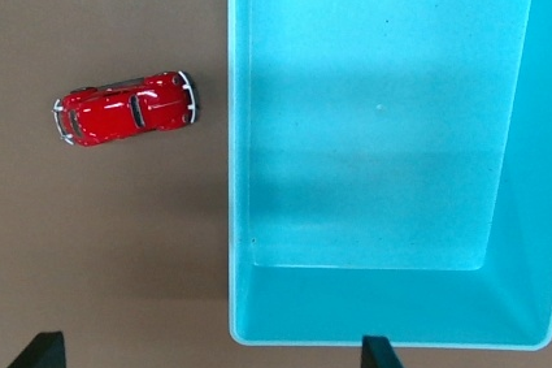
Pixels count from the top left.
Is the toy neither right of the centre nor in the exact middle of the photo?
yes

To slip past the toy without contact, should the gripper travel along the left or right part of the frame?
right

